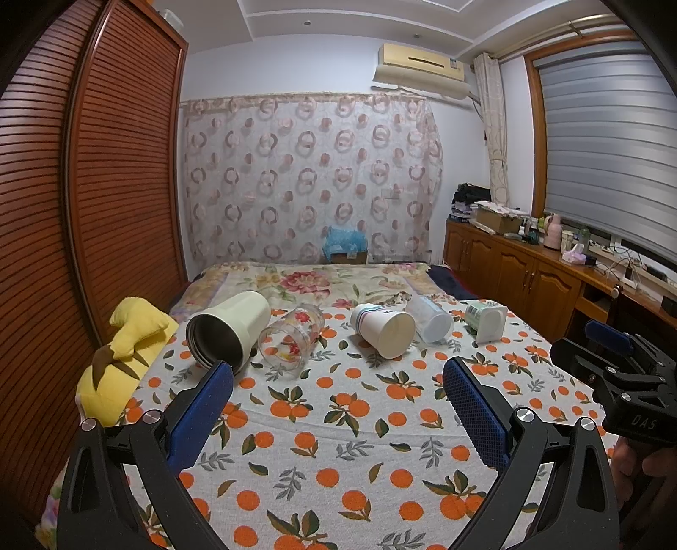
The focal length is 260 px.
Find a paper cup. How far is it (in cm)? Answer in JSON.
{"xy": [389, 329], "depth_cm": 34.4}
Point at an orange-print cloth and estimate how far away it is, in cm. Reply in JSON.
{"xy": [351, 449], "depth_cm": 22.2}
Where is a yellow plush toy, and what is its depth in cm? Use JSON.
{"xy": [139, 340], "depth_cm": 48.3}
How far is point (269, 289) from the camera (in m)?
1.267
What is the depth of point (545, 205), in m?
1.514
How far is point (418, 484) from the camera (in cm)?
17.9
